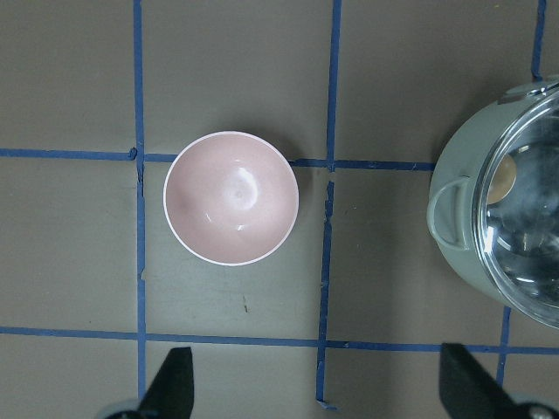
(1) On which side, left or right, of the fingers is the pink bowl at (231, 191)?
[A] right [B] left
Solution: B
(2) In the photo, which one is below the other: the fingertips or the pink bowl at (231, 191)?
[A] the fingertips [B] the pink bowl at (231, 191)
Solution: A
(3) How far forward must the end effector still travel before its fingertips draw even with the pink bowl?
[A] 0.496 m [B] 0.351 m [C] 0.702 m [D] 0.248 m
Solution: B
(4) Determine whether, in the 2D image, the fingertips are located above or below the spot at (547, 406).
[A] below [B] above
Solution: B
